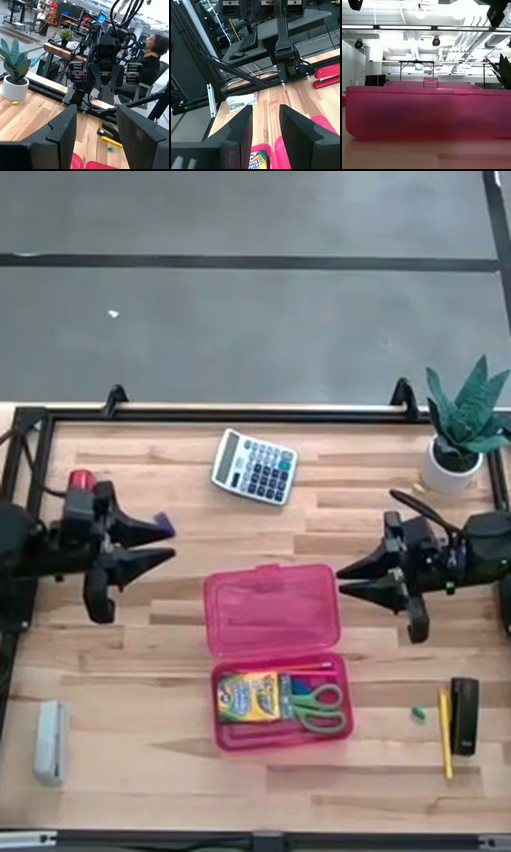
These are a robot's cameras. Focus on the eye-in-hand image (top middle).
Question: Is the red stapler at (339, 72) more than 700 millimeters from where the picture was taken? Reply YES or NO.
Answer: NO

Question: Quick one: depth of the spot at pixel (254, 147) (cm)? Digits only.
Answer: 38.5

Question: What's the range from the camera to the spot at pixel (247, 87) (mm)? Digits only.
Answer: 713

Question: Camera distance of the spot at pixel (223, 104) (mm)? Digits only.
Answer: 693

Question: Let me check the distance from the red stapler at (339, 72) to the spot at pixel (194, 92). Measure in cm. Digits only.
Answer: 276.3

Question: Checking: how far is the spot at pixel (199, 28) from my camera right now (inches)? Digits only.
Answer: 126.8

